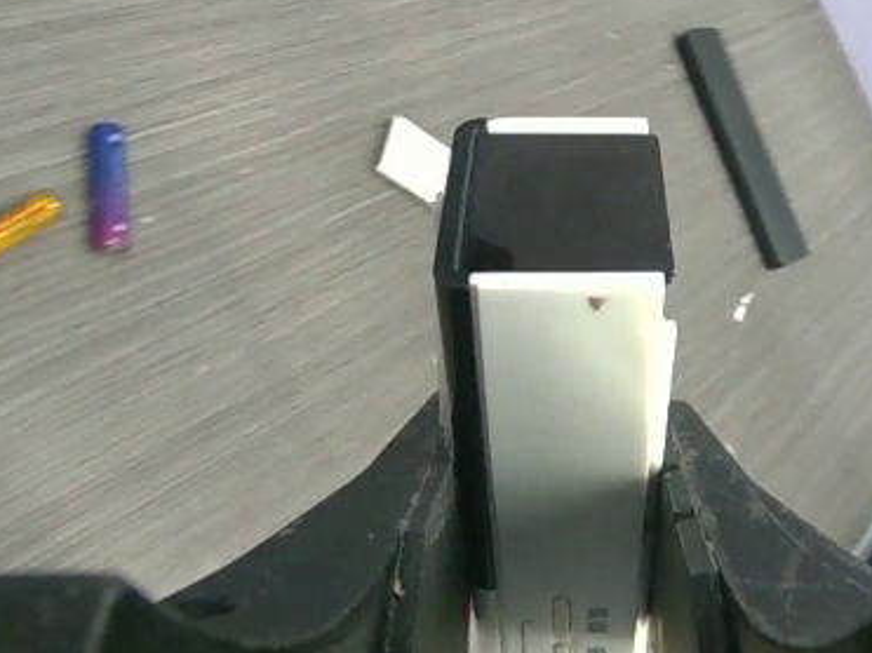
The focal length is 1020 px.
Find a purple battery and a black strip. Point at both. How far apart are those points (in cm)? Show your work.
Purple battery: pixel (106, 137), depth ≈ 32.7 cm
Black strip: pixel (701, 48), depth ≈ 60.8 cm
Difference in the image plane ≈ 24.6 cm
Depth difference = 60.8 - 32.7 = 28.1 cm
Distance = sqrt(difference in the image plane^2 + depth difference^2) = sqrt(24.6^2 + 28.1^2) = 37.3 cm
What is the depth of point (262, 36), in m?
0.393
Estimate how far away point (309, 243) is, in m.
0.380
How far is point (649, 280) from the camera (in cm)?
9.6
